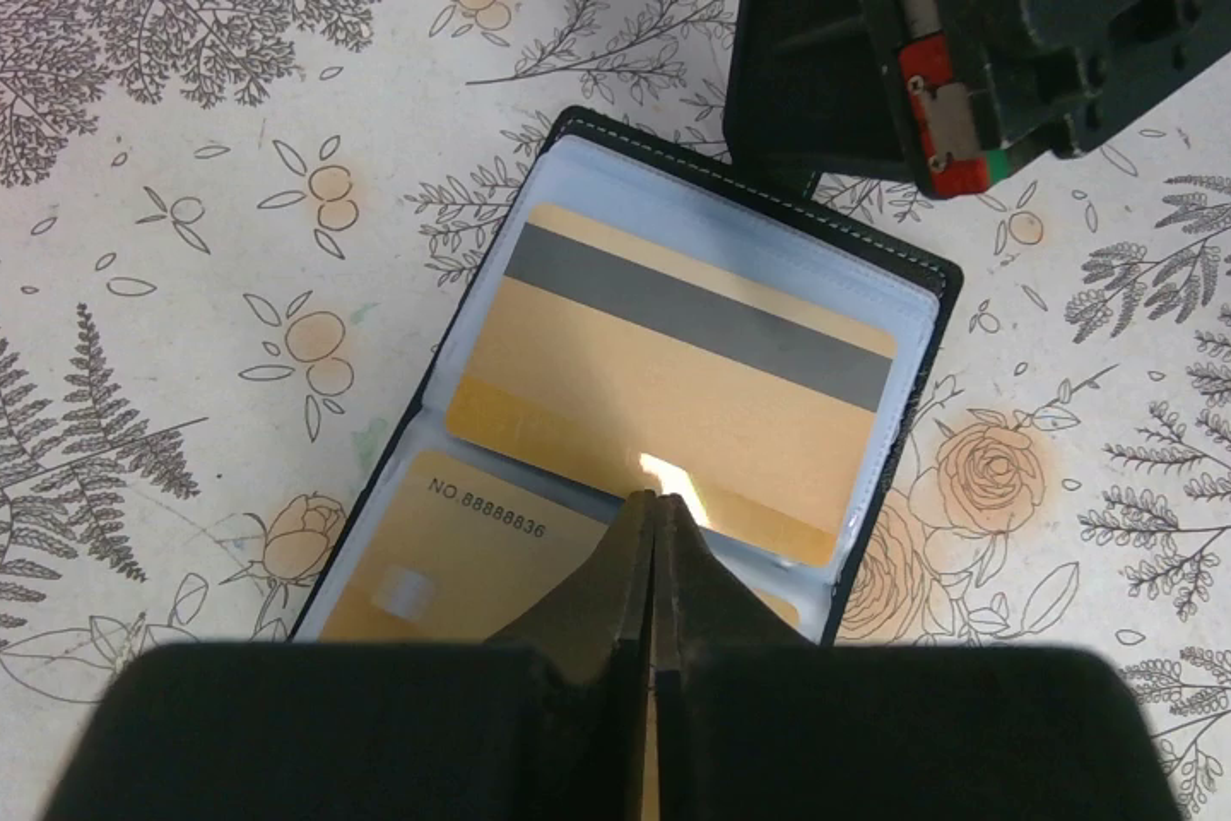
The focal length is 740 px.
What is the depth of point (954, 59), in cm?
8.3
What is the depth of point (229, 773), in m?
0.030
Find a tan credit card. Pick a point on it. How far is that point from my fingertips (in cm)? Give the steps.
Where the fingertips would meet: at (658, 511), depth ≈ 14.9 cm
Tan credit card: at (662, 377), depth ≈ 15.5 cm
Ahead = object depth - fingertip depth = 15.5 - 14.9 = 0.6 cm
Right of the fingertips ≈ 0.1 cm
Down from the fingertips ≈ -2.7 cm
Distance = √(ahead² + right² + down²) = √(0.6² + 0.1² + (-2.7)²) = 2.8 cm
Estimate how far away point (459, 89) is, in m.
0.176
